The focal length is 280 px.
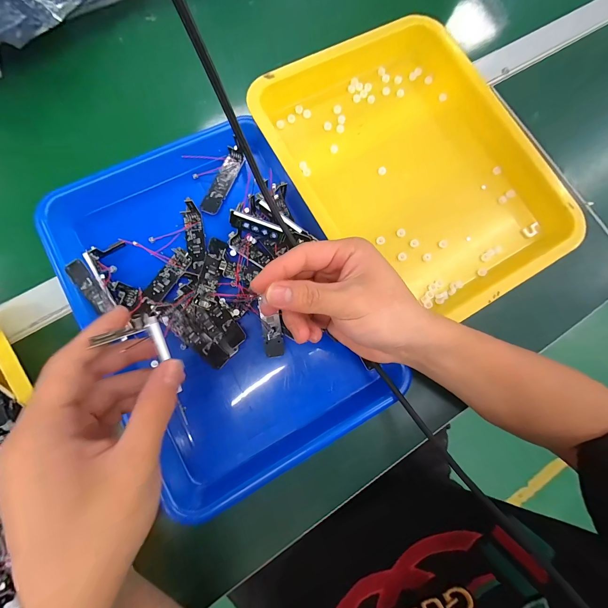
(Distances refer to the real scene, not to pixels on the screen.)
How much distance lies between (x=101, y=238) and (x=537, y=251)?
0.48 meters

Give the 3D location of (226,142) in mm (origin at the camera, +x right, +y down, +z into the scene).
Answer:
(-82, -173, 303)

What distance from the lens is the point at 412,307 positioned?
0.643 ft

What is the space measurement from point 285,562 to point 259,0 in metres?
0.90

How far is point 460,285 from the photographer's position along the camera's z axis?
1.016 ft

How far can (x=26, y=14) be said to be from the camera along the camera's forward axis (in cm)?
31.6

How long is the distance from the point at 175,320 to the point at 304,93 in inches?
11.64

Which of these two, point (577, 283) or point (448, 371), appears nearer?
point (448, 371)

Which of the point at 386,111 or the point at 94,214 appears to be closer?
the point at 94,214

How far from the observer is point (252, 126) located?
29.7 centimetres

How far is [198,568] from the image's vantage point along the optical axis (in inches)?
10.26

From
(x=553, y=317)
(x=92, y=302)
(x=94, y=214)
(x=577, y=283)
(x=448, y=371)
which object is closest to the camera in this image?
(x=448, y=371)

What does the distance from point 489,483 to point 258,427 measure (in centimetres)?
49.1

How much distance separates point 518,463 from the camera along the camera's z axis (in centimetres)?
48.4

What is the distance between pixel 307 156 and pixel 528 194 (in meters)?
0.26

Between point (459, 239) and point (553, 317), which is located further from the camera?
point (553, 317)

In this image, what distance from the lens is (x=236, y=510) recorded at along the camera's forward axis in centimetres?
29.7

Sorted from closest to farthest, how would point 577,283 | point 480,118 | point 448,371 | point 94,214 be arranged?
1. point 448,371
2. point 94,214
3. point 480,118
4. point 577,283

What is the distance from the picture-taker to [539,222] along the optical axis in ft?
1.08

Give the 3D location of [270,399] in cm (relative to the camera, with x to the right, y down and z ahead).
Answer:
(-3.2, 9.3, 27.7)

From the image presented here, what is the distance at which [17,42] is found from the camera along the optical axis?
0.30 metres

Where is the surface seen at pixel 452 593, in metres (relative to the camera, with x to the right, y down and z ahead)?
(0.123, 0.239, 0.235)

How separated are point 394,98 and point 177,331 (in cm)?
37.3
